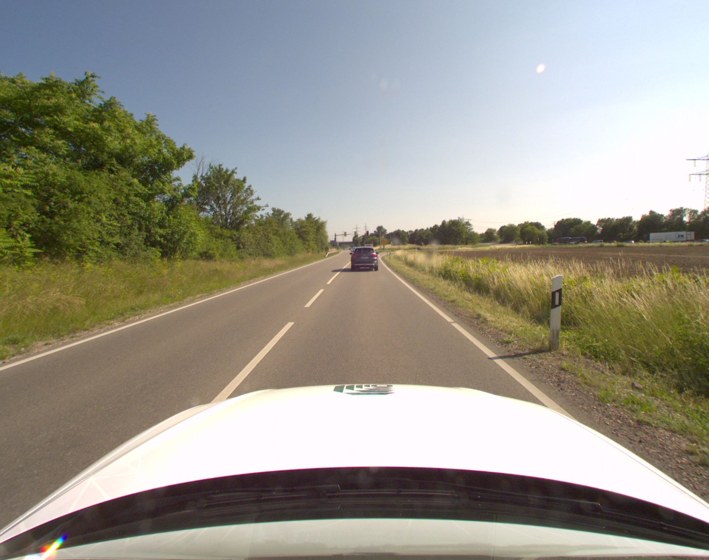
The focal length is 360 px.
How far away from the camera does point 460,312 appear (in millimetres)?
8349

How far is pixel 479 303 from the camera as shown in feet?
32.5

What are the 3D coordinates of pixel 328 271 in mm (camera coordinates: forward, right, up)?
(23154, -1652, 567)

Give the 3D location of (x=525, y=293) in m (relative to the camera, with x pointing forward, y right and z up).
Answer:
(9.05, 4.28, -0.31)

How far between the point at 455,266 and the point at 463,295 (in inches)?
236

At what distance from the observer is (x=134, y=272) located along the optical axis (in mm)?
13346

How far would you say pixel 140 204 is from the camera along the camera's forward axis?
15397 millimetres

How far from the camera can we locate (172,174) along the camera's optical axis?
17.6 m

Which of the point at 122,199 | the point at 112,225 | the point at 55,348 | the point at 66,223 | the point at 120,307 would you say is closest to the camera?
the point at 55,348

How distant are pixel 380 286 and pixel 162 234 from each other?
10.6 meters

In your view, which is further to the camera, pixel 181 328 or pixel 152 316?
pixel 152 316

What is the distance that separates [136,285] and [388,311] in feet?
30.4

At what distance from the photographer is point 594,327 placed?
5.88 metres

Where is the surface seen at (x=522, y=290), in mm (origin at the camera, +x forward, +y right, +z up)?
(9203, 4268, -254)

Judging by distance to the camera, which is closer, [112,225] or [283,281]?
[112,225]

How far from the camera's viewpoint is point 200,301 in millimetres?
10929

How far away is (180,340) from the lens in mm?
6213

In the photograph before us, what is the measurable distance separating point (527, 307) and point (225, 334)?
6976 millimetres

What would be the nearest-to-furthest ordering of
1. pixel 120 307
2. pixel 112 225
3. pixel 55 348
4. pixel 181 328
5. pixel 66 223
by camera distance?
pixel 55 348
pixel 181 328
pixel 120 307
pixel 66 223
pixel 112 225

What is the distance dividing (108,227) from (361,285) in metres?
9.48

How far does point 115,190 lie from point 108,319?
27.6ft

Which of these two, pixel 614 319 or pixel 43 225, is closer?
pixel 614 319

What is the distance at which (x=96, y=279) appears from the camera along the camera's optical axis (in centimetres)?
1149
